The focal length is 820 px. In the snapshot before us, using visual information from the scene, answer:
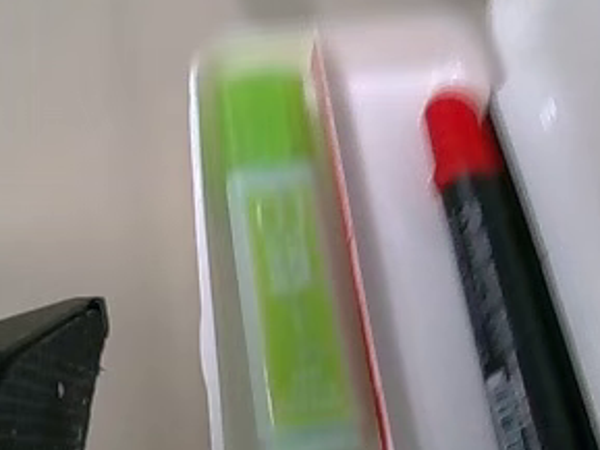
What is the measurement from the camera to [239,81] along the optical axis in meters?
0.224

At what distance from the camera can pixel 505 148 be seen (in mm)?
212

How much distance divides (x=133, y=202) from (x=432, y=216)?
81mm

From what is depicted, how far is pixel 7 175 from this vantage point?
0.763ft

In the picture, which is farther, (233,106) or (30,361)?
(233,106)

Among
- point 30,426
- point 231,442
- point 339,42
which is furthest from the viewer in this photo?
point 339,42

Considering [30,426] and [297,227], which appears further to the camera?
[297,227]

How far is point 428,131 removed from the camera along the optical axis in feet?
0.714

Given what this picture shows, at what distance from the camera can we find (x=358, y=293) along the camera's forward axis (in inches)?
7.63

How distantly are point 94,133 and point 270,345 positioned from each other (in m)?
0.089

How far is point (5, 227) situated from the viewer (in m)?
0.224

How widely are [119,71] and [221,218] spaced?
2.74 inches

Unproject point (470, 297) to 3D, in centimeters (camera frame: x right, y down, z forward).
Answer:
(4.0, 1.7, 19.3)

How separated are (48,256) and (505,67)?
135 millimetres

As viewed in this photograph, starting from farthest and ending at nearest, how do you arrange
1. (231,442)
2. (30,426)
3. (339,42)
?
(339,42)
(231,442)
(30,426)

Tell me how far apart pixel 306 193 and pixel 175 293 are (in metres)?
0.042

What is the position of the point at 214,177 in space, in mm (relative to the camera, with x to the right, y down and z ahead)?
(-22, -13, 217)

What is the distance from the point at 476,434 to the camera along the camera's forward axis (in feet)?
0.604

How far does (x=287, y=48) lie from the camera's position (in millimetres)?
238

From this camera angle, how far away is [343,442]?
0.183 metres

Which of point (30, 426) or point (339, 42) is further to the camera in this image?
point (339, 42)

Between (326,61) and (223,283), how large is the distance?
3.08 inches

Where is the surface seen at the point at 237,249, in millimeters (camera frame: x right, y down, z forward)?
(-15, 6, 206)
